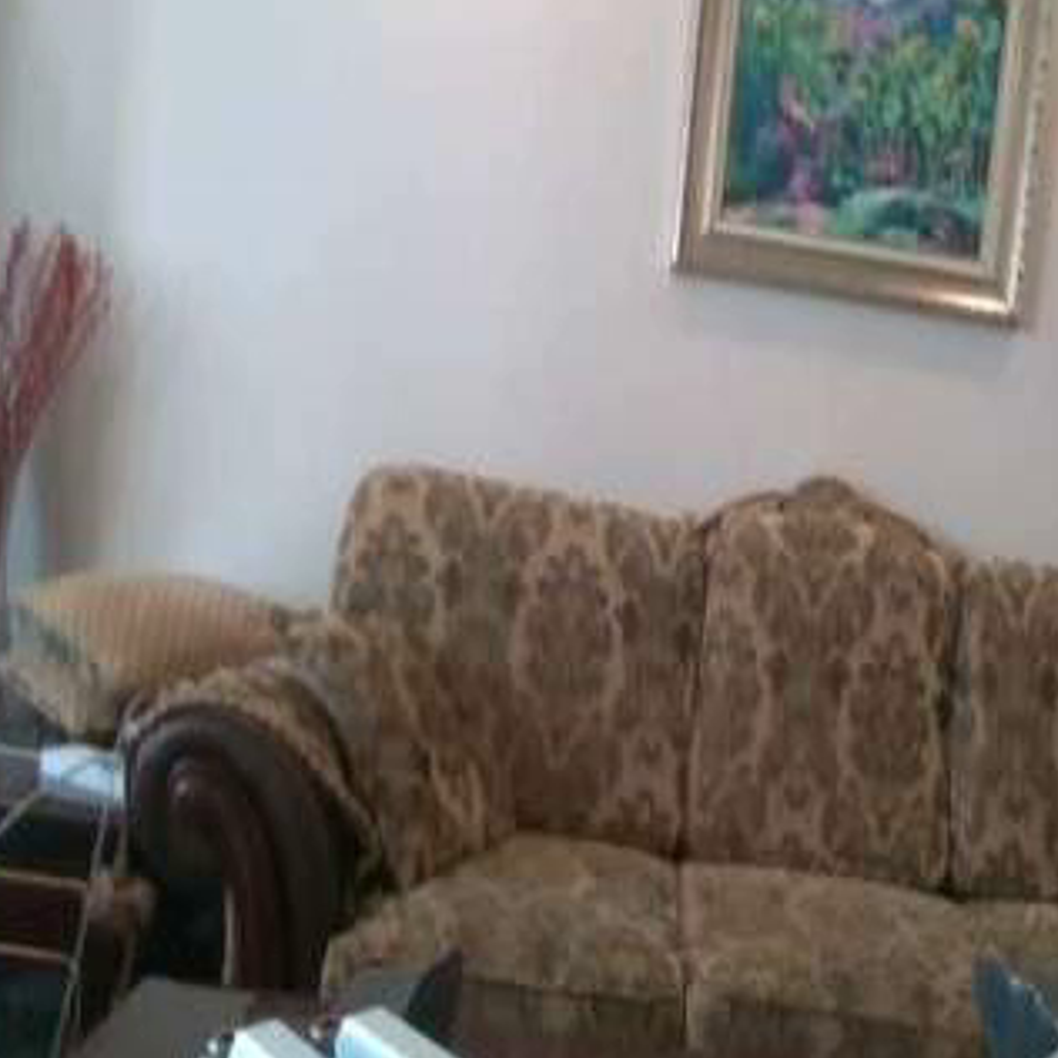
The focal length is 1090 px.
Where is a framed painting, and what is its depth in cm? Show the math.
Pixel: (868, 98)
Opposite edges: (694, 76), (1046, 124)
Size in pixels = √((1046 - 694)² + (124 - 76)²) = 355 px
True size ≈ 77.5 cm
Distance = focal length · true size / size in pixels = 1090 · 77.5 / 355 = 238.0 cm
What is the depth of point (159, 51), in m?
2.37
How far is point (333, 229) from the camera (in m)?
2.39
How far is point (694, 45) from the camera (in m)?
2.36
